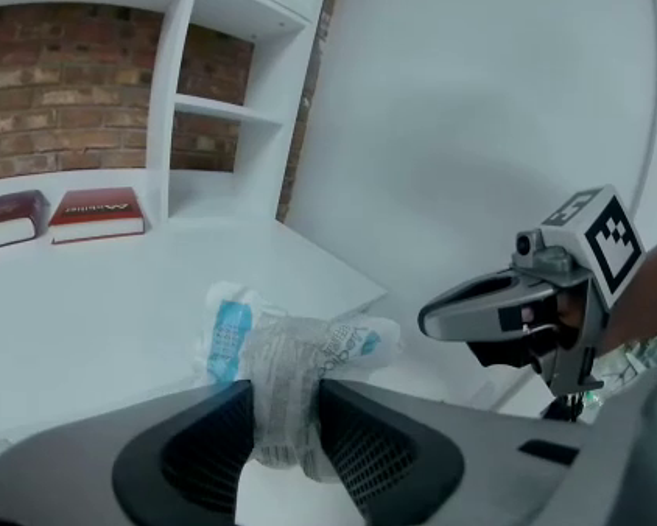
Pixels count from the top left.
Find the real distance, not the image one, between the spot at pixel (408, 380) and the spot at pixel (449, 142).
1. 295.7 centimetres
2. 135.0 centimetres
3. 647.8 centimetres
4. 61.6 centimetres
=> 4
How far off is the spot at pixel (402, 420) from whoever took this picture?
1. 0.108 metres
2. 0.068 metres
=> 2
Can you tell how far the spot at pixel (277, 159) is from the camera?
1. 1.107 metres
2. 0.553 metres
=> 2
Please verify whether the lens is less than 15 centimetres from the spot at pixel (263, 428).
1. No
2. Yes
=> 2
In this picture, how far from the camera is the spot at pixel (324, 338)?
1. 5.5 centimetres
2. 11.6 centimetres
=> 2
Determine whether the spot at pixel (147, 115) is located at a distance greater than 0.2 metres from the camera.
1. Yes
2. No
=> 1
